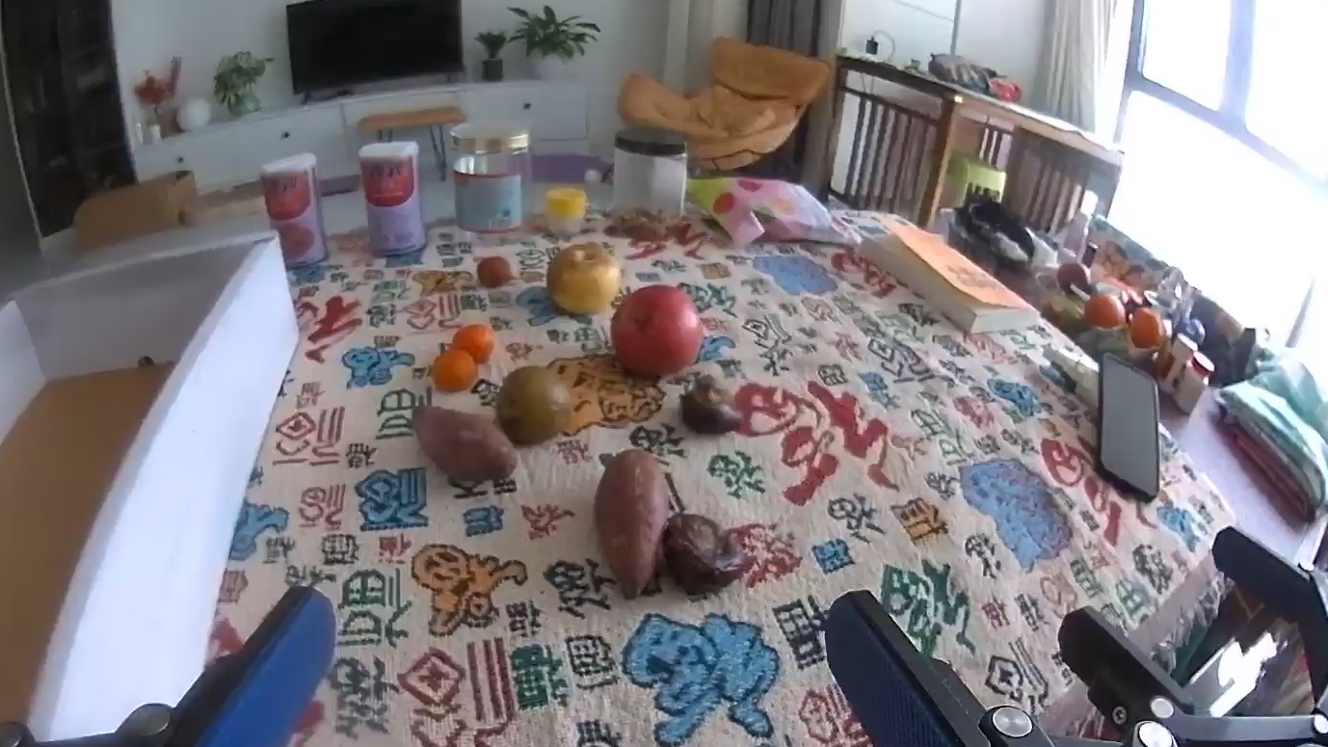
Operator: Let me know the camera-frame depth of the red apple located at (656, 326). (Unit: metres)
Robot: Roughly 0.412 metres from the viewpoint.
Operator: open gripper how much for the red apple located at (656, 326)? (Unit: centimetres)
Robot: Around 6.6 centimetres across.
